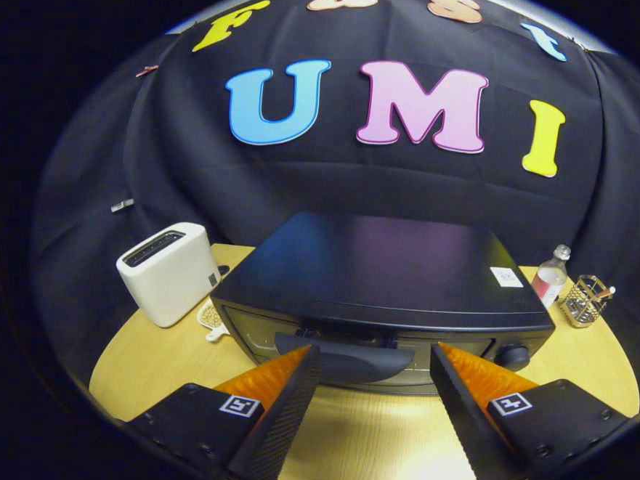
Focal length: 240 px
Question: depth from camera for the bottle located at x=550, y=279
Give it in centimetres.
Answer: 26.3 centimetres

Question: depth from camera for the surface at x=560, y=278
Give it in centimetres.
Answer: 24.7 centimetres

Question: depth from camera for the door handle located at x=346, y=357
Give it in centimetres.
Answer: 14.7 centimetres

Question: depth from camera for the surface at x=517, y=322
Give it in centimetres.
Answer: 13.1 centimetres

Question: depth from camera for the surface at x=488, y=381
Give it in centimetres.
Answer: 7.0 centimetres

